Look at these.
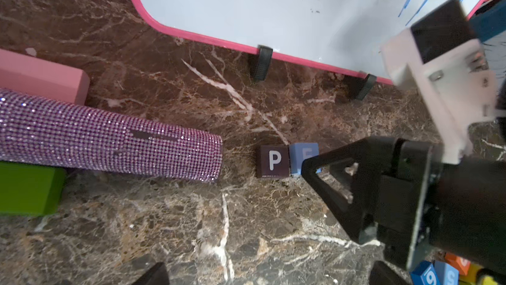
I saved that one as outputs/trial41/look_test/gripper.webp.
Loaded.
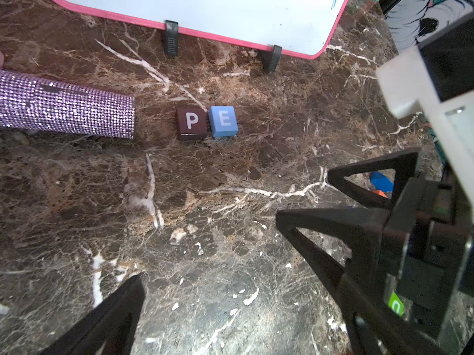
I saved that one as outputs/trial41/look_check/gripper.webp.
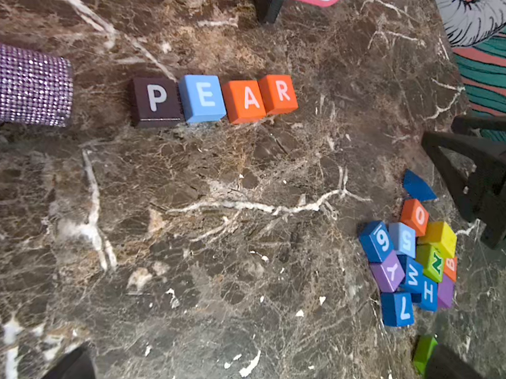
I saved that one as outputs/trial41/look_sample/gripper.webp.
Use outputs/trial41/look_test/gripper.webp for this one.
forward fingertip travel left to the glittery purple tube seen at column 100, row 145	5.5cm
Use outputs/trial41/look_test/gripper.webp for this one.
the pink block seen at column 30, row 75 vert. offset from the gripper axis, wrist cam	7.1cm up
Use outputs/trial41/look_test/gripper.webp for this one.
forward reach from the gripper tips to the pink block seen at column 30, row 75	8.2cm
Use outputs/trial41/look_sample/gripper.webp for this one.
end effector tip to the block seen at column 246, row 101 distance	21.0cm
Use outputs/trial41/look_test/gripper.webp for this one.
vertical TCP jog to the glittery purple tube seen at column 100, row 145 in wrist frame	3.5cm up
